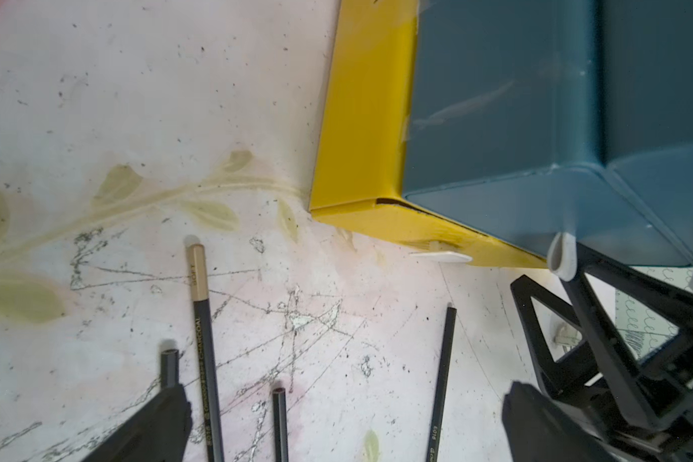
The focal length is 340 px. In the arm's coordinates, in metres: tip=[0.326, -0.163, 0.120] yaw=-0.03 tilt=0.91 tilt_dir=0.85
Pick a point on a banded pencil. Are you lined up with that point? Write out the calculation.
Banded pencil: pixel (204, 339)
Spot straight below the gripper: (220, 350)
Error right in the picture ≈ -0.010 m
Error up in the picture ≈ 0.007 m
Picture right, in the arm's axes = (cos(yaw), sin(yaw)) = (cos(-0.03), sin(-0.03)) = (1.000, -0.030)
Picture up, in the arm's axes = (-sin(yaw), cos(yaw)) = (0.030, 1.000)
Move = error right × picture right + error up × picture up = -0.010 × (1.000, -0.030) + 0.007 × (0.030, 1.000) = (-0.010, 0.007) m
Target = tip + move = (0.326, -0.163) + (-0.010, 0.007) = (0.316, -0.156) m
Length of the move = √((-0.010)² + 0.007²) = 0.012 m
Lined up (within 0.02 m)? 0.012 < 0.02, so yes
